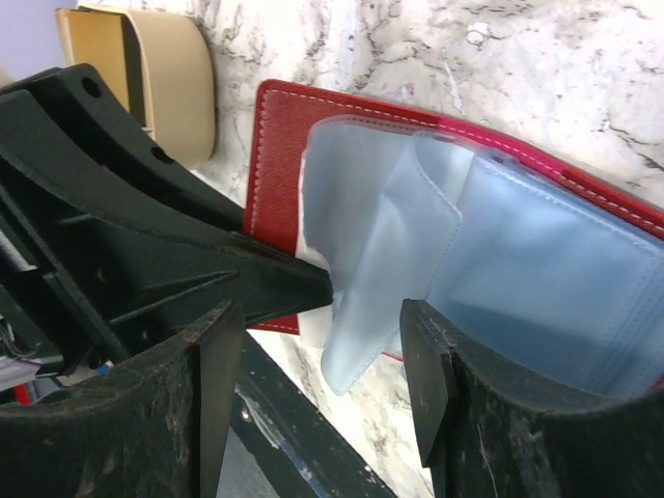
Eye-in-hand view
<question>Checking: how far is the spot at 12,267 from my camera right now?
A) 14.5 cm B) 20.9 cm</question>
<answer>A) 14.5 cm</answer>
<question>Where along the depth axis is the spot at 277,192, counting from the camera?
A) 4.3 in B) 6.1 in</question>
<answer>B) 6.1 in</answer>
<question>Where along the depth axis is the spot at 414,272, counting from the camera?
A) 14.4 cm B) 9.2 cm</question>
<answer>A) 14.4 cm</answer>
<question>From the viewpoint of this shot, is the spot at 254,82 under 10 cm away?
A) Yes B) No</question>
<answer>B) No</answer>
